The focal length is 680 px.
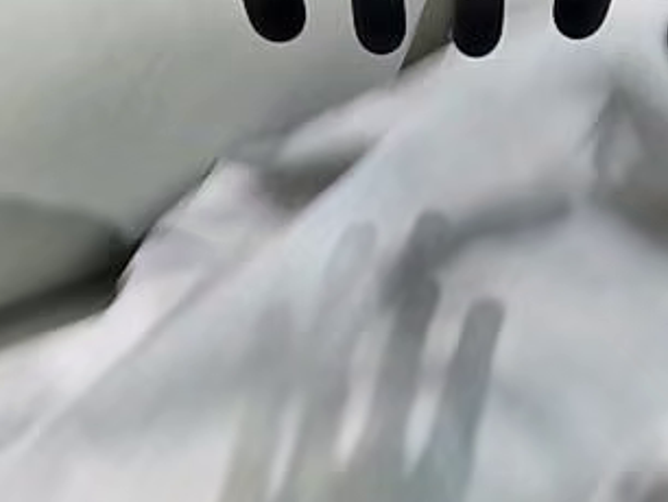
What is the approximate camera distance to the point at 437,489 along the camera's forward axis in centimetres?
20.3

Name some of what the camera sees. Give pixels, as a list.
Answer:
- white cloth (418, 356)

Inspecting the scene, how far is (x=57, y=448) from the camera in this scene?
217 mm

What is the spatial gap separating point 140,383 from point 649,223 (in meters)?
0.17

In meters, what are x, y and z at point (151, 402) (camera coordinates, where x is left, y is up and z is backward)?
(0.051, -0.044, -0.219)

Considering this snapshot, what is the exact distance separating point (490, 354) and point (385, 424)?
3.8cm

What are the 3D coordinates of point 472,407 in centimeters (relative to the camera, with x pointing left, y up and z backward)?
(-4.2, -4.7, -20.8)

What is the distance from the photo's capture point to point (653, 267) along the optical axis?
21.6cm

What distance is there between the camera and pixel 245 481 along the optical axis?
20.6cm

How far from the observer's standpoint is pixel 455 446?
0.20m

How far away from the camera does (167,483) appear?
209 millimetres

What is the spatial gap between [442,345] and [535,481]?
49 mm

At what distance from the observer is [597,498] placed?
202mm

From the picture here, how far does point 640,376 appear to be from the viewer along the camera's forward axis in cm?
21.0

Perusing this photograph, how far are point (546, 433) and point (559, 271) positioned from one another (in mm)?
50
